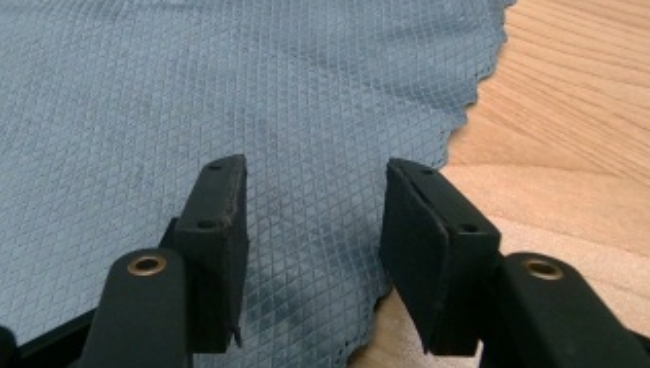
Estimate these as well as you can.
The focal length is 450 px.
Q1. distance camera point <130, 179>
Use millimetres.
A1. 115

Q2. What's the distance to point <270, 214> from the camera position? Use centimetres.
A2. 10.6

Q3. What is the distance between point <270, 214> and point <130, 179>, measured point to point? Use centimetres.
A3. 4.1

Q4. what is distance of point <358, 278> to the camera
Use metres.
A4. 0.103

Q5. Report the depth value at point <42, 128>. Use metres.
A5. 0.120

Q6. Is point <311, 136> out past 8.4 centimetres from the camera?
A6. yes

